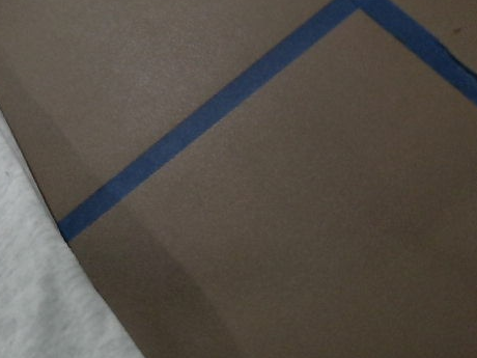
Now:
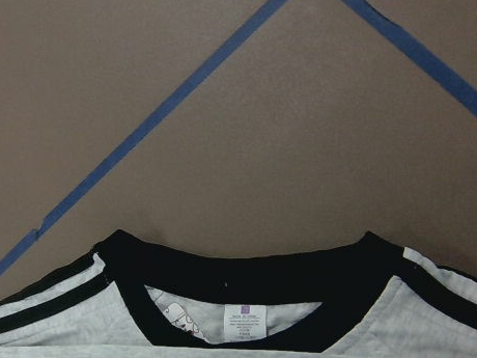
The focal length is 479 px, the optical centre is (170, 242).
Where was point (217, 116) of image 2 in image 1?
[196, 221]
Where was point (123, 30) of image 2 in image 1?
[37, 61]
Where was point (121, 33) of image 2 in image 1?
[33, 66]
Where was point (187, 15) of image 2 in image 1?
[145, 48]
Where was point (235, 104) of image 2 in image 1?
[229, 203]
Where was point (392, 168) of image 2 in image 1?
out of view
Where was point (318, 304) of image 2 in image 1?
out of view
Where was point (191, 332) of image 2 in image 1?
out of view
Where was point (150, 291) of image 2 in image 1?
out of view
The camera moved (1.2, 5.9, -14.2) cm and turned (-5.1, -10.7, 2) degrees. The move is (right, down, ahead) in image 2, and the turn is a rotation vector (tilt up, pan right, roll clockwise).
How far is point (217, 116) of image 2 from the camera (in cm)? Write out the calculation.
Same point in image 1: (196, 221)
Lens distortion: small
Corrected for the turn = (196, 221) rotated by (5.1, 10.7, -2) degrees = (287, 174)
Parallax in x = 287 - 217 = 70 px
Pixels from centre = 287 - 170 = 117 px
Depth = (focal length · move right - pixels from centre · move ahead) / parallax = (479 · 1.2 - 117 · (-14.2)) / 70 = (574.8 - (-1661.4)) / 70 = 2236.2 / 70 = 31.9 cm
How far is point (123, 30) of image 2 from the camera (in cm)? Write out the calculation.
Same point in image 1: (37, 61)
Lens distortion: small
Corrected for the turn = (37, 61) rotated by (5.1, 10.7, -2) degrees = (120, 21)
Parallax in y = 21 - 30 = -9 px, too small to triangulate
Estimated depth ≈ 36.4 cm
